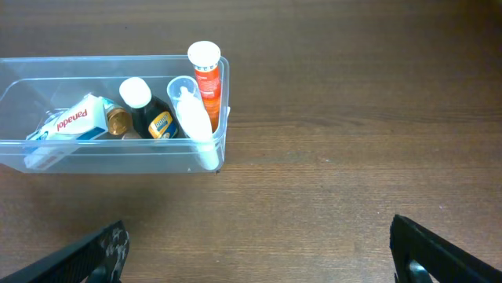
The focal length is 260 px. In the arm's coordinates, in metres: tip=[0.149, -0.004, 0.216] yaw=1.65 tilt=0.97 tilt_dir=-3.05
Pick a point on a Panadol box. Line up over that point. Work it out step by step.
Panadol box: pixel (71, 121)
Where the gripper would land: (250, 274)
Offset right in the picture: about -0.233 m
Offset up in the picture: about 0.169 m
Picture right, in the arm's axes = (cos(yaw), sin(yaw)) = (cos(1.65), sin(1.65)) = (-0.079, 0.997)
Picture up, in the arm's axes = (-sin(yaw), cos(yaw)) = (-0.997, -0.079)
Move = offset right * picture right + offset up * picture up = -0.233 * (-0.079, 0.997) + 0.169 * (-0.997, -0.079) = (-0.150, -0.246) m
Target = tip + move = (0.149, -0.004) + (-0.150, -0.246) = (-0.001, -0.250) m
Length of the move = sqrt((-0.150)^2 + (-0.246)^2) = 0.288 m
Lined up before moving (within 0.02 m)? 0.288 >= 0.02, so no
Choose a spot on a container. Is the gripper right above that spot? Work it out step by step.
Container: pixel (16, 149)
Where the gripper would land: (250, 274)
Offset right in the picture: about -0.271 m
Offset up in the picture: about 0.119 m
Picture right, in the arm's axes = (cos(yaw), sin(yaw)) = (cos(1.65), sin(1.65)) = (-0.079, 0.997)
Picture up, in the arm's axes = (-sin(yaw), cos(yaw)) = (-0.997, -0.079)
Move = offset right * picture right + offset up * picture up = -0.271 * (-0.079, 0.997) + 0.119 * (-0.997, -0.079) = (-0.097, -0.280) m
Target = tip + move = (0.149, -0.004) + (-0.097, -0.280) = (0.052, -0.284) m
Length of the move = sqrt((-0.097)^2 + (-0.280)^2) = 0.296 m
Lined up (within 0.02 m)? 0.296 >= 0.02, so no
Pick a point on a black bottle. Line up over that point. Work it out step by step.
Black bottle: pixel (150, 114)
Where the gripper would land: (250, 274)
Offset right in the picture: about -0.124 m
Offset up in the picture: about 0.168 m
Picture right, in the arm's axes = (cos(yaw), sin(yaw)) = (cos(1.65), sin(1.65)) = (-0.079, 0.997)
Picture up, in the arm's axes = (-sin(yaw), cos(yaw)) = (-0.997, -0.079)
Move = offset right * picture right + offset up * picture up = -0.124 * (-0.079, 0.997) + 0.168 * (-0.997, -0.079) = (-0.158, -0.137) m
Target = tip + move = (0.149, -0.004) + (-0.158, -0.137) = (-0.009, -0.141) m
Length of the move = sqrt((-0.158)^2 + (-0.137)^2) = 0.209 m
Lined up before moving (within 0.02 m)? 0.209 >= 0.02, so no
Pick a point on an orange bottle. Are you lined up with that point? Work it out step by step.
Orange bottle: pixel (208, 79)
Where the gripper would land: (250, 274)
Offset right in the picture: about -0.049 m
Offset up in the picture: about 0.189 m
Picture right, in the arm's axes = (cos(yaw), sin(yaw)) = (cos(1.65), sin(1.65)) = (-0.079, 0.997)
Picture up, in the arm's axes = (-sin(yaw), cos(yaw)) = (-0.997, -0.079)
Move = offset right * picture right + offset up * picture up = -0.049 * (-0.079, 0.997) + 0.189 * (-0.997, -0.079) = (-0.185, -0.064) m
Target = tip + move = (0.149, -0.004) + (-0.185, -0.064) = (-0.036, -0.068) m
Length of the move = sqrt((-0.185)^2 + (-0.064)^2) = 0.196 m
Lined up (within 0.02 m)? 0.196 >= 0.02, so no
